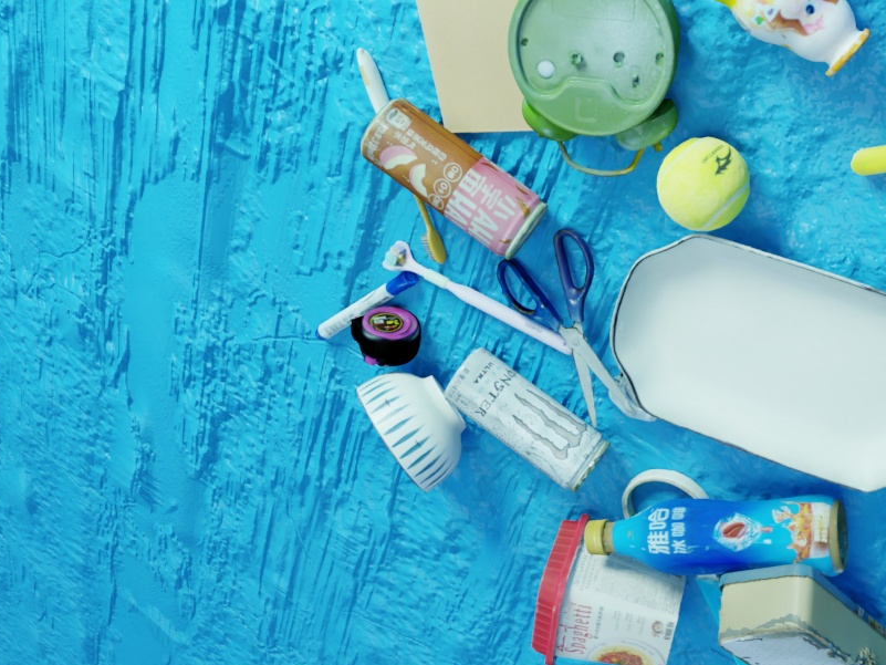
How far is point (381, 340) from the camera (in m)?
0.906
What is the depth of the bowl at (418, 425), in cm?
93.8
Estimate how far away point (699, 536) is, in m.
0.816
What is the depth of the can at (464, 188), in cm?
80.2
